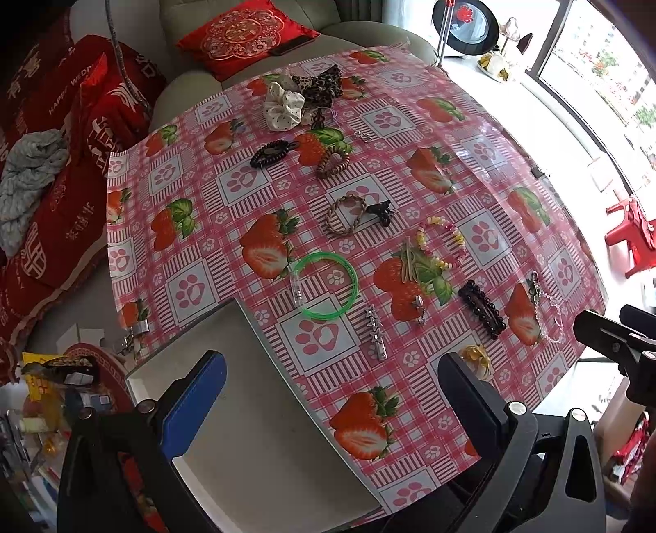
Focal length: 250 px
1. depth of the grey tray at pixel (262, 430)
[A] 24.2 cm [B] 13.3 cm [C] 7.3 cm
A
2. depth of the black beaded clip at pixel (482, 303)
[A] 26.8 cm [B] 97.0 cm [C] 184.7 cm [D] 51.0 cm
A
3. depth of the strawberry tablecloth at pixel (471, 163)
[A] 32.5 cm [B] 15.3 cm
A
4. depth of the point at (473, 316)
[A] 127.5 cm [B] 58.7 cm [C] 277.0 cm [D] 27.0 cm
D
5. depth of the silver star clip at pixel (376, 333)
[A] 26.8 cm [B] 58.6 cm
A
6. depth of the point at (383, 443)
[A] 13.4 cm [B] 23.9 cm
B
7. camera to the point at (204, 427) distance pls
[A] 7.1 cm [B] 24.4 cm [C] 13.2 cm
B
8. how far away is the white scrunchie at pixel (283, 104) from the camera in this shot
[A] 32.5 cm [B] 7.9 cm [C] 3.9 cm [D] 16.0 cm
A
